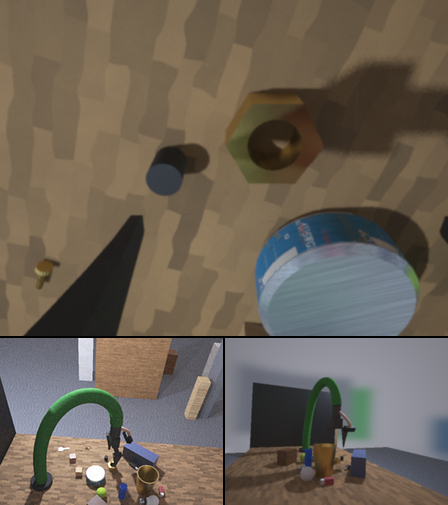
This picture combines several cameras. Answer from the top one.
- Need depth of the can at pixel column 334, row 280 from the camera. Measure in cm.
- The can at pixel column 334, row 280 sits about 16 centimeters away.
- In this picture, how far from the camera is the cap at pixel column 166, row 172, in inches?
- Depth: 6 inches.
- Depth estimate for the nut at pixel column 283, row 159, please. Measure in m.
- Maybe 0.16 meters.
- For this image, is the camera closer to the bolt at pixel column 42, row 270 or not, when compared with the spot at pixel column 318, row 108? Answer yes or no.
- No
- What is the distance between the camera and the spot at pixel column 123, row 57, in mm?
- 150 millimeters from the camera.
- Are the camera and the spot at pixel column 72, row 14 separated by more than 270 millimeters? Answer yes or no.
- No
